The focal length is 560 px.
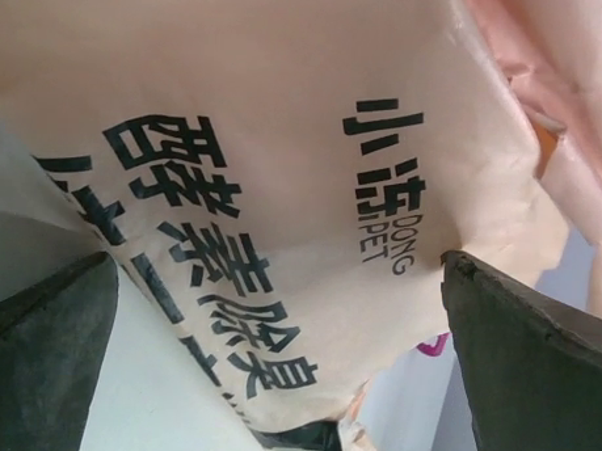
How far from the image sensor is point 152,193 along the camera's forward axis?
114 mm

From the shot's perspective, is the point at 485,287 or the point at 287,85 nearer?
the point at 287,85

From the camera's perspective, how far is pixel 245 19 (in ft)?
0.296

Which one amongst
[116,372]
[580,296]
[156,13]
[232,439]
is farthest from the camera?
[580,296]

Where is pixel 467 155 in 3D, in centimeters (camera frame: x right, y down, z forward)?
(3.6, -1.5, 12.2)

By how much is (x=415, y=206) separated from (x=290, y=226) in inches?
1.16

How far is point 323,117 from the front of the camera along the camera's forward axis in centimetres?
10.7

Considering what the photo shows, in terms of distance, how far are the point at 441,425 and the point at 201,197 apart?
2.474 feet

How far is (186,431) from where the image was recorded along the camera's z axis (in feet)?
0.650

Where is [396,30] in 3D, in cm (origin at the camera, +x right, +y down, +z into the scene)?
(1.6, -3.4, 9.6)

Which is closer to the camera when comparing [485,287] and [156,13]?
[156,13]

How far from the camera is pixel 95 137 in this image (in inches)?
3.93

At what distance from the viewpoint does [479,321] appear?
0.124 meters

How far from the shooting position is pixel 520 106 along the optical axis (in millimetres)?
119

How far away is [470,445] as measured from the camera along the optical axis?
2.517 ft

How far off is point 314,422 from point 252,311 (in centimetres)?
6.8

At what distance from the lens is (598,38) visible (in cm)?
11.5

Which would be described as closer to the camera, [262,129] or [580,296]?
[262,129]

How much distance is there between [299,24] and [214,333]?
0.287ft

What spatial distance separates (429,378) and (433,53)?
1.658 ft

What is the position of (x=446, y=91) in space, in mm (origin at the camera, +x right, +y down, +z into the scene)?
(28, -26, 108)

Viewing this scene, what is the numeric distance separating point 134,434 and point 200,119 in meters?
0.114

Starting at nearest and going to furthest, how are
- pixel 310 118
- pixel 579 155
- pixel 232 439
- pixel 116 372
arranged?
pixel 310 118
pixel 579 155
pixel 116 372
pixel 232 439
